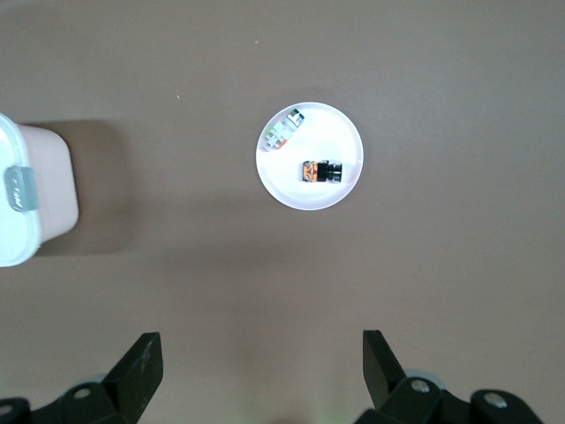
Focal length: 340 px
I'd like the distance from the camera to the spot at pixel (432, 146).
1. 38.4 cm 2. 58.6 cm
2.
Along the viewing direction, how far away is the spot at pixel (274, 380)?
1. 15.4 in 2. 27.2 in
2.
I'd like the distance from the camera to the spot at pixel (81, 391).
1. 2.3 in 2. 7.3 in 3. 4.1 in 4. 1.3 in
3.
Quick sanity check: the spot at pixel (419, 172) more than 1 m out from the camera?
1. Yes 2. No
2.
